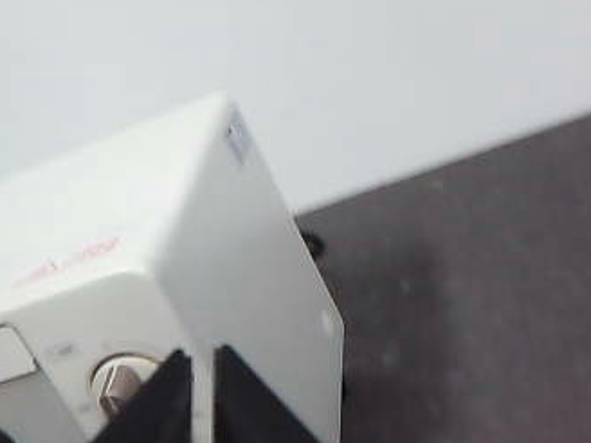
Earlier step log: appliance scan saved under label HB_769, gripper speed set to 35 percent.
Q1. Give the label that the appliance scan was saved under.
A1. HB_769

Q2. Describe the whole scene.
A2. A white appliance with a round control knob and faint red markings near its front edge stands on a dark grey surface, next to a plain pale area that looks like a wall. The dark tips of a gripper show at the bottom of the view. The picture is tilted and somewhat blurry.

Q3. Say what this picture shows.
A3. A white box-shaped appliance with a round knob on its front sits on a dark grey surface, seen from above at a tilt.

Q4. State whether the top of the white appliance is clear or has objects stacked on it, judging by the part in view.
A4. Clear, nothing stacked on it

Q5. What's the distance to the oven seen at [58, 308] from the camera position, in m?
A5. 0.30

